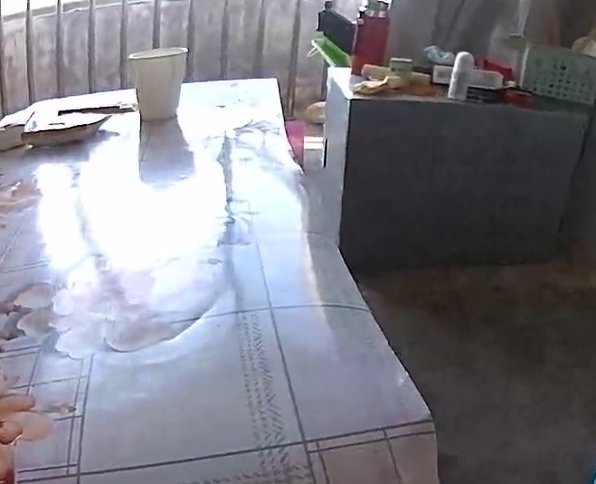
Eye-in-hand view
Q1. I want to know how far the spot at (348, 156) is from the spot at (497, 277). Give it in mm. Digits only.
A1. 449

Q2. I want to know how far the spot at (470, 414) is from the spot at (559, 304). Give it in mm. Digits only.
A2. 429

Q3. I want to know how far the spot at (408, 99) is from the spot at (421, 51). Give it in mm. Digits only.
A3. 339

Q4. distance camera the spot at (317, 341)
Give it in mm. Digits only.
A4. 275

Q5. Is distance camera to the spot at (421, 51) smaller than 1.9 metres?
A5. yes

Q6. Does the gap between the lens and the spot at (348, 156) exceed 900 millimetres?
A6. yes

